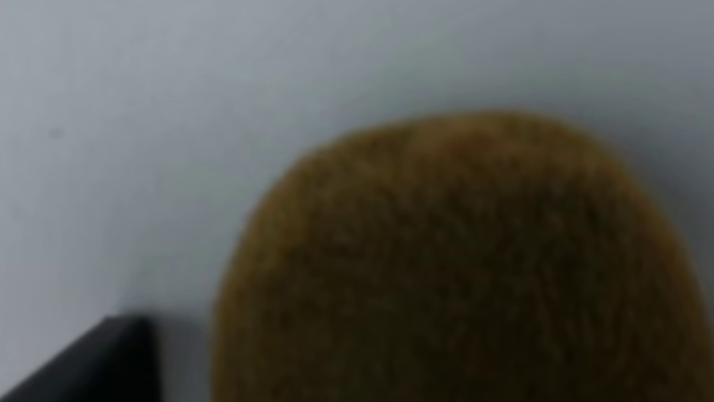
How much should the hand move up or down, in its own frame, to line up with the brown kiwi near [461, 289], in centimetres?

Offset is 2.4 centimetres up.

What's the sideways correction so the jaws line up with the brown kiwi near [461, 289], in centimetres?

I'd say 0.1 centimetres right.

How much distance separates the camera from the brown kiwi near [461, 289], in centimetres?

Estimated at 9.0 centimetres.

